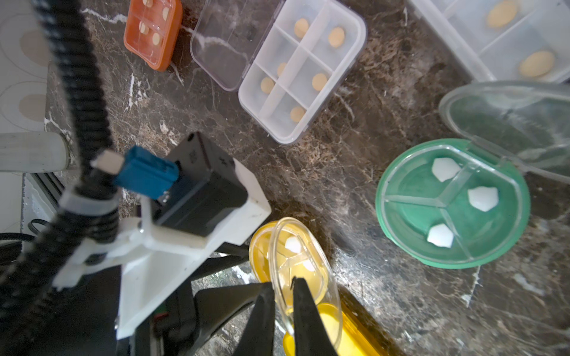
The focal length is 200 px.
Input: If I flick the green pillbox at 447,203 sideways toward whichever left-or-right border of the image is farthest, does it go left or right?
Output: left
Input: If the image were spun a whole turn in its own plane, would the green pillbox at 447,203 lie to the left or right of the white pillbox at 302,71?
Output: right
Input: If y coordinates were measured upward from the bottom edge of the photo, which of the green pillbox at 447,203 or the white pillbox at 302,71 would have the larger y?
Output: the white pillbox
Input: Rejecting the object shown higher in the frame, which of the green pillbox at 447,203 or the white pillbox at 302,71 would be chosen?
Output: the green pillbox
